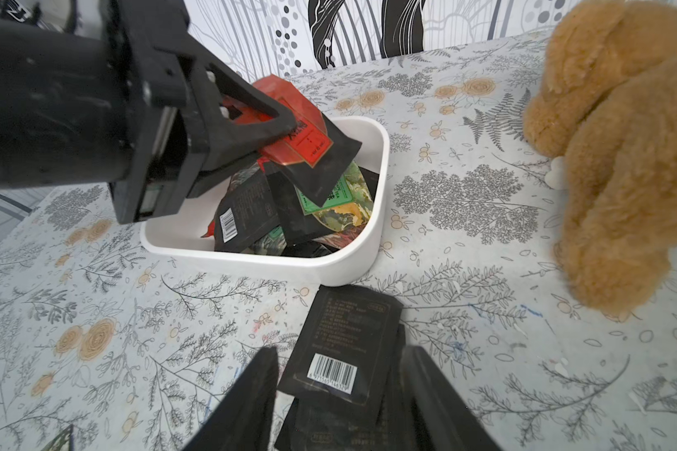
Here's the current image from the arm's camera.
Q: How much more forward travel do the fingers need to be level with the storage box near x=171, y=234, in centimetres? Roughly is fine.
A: roughly 19 centimetres
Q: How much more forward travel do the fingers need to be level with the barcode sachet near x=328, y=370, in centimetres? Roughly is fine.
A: roughly 7 centimetres
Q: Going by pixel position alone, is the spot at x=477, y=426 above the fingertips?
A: no
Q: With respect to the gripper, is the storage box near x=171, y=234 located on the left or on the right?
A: left
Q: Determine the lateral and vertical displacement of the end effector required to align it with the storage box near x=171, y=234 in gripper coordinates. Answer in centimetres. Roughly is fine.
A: left 18 centimetres, then down 7 centimetres
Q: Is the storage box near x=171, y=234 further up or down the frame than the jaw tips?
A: up
